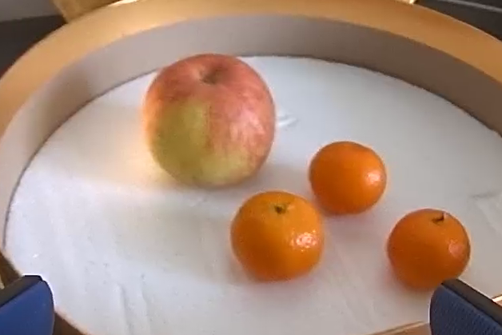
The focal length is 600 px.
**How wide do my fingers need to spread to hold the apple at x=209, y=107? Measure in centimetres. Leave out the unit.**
7.6

